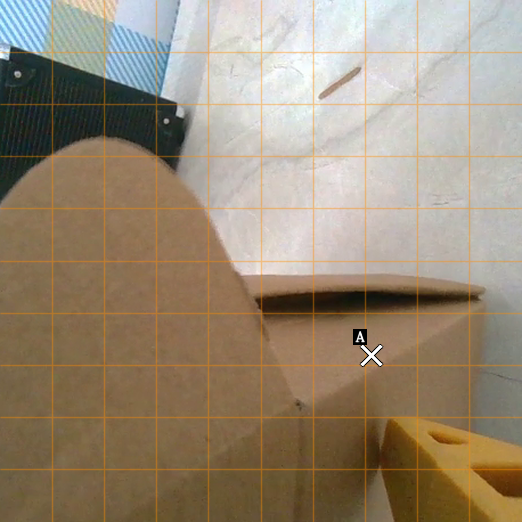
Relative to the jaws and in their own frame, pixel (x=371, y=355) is 1.2 in to the right, 0.5 in up and 0.6 in forward.
